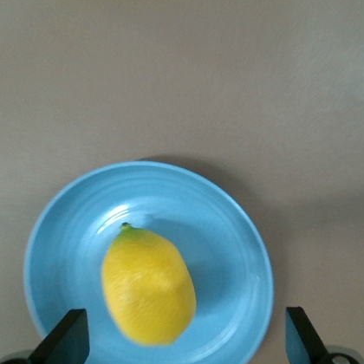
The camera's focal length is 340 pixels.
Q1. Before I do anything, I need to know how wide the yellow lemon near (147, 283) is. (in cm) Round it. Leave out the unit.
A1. 7

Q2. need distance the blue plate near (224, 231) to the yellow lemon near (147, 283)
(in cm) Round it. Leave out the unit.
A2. 7

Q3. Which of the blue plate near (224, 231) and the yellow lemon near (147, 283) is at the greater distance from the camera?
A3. blue plate

